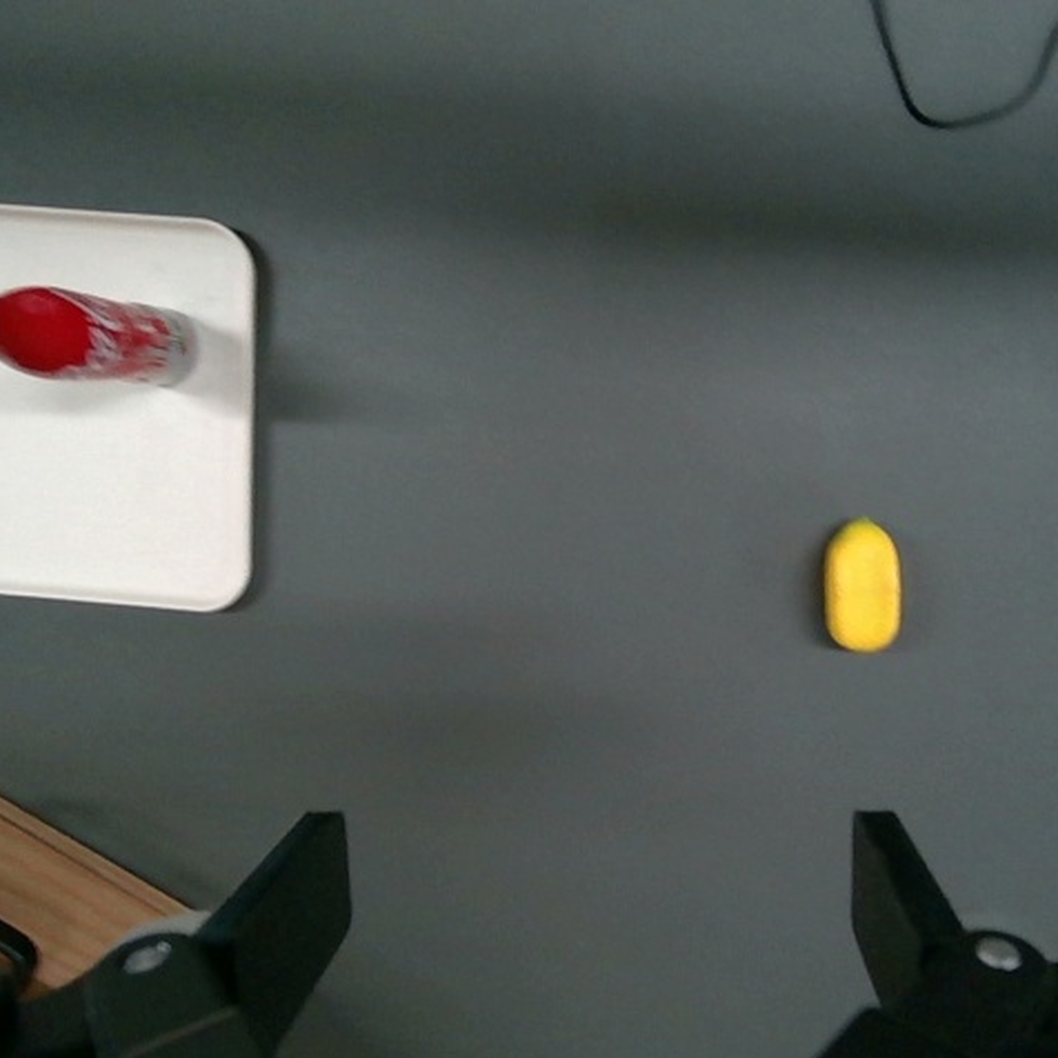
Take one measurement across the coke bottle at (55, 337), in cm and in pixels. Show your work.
True size ≈ 4.8 cm
Opposite edges: (51, 375), (62, 289)
Apparent size = √((62 - 51)² + (375 - 289)²) = 87 px
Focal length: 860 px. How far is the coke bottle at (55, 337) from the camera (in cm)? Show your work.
Distance from the camera = focal length · true size / apparent size = 860 · 4.8 / 87 = 47.4 cm
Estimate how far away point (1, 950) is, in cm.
50.9
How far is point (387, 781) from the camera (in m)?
0.624
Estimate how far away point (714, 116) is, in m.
0.566
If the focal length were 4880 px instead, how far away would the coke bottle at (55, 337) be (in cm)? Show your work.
Distance from the camera = focal length · true size / apparent size = 4880 · 4.8 / 87 = 269.2 cm
